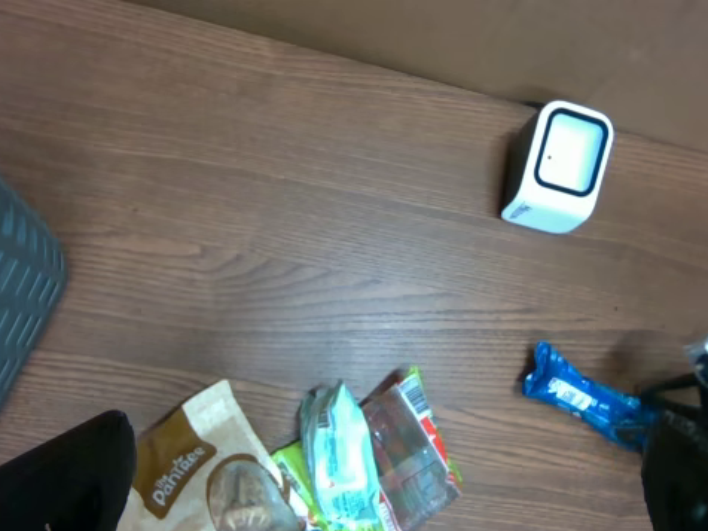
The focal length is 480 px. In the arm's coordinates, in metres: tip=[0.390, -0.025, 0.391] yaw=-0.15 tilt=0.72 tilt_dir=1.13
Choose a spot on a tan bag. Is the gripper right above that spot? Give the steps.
Tan bag: at (208, 482)
Spot straight below the gripper: (279, 393)
Offset right in the picture: about -0.057 m
Offset up in the picture: about -0.072 m
Picture right, in the arm's axes = (cos(yaw), sin(yaw)) = (cos(-0.15), sin(-0.15)) = (0.989, -0.149)
Picture up, in the arm's axes = (-sin(yaw), cos(yaw)) = (0.149, 0.989)
Move = offset right * picture right + offset up * picture up = -0.057 * (0.989, -0.149) + (-0.072) * (0.149, 0.989) = (-0.067, -0.063) m
Target = tip + move = (0.390, -0.025) + (-0.067, -0.063) = (0.323, -0.088) m
Length of the move = sqrt((-0.067)^2 + (-0.063)^2) = 0.092 m
Lined up (within 0.02 m)? 0.092 >= 0.02, so no
